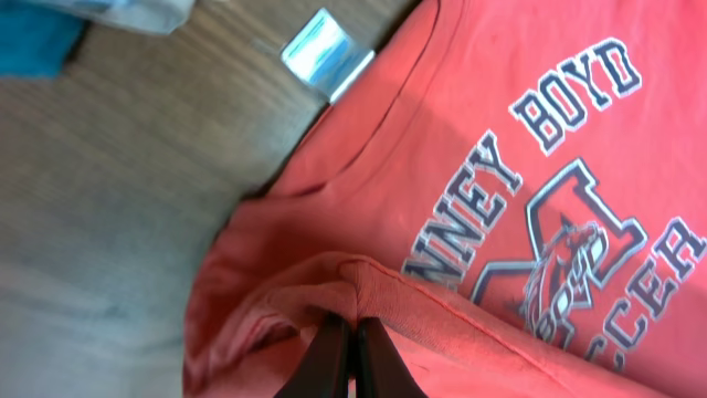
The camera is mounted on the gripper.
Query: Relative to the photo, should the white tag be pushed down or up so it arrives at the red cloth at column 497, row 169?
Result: down
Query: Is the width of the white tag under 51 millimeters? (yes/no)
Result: yes
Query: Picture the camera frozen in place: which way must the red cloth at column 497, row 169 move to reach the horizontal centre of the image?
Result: left
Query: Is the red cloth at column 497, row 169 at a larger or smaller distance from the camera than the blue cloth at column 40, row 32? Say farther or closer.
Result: farther
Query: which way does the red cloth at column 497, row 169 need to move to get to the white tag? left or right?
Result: left
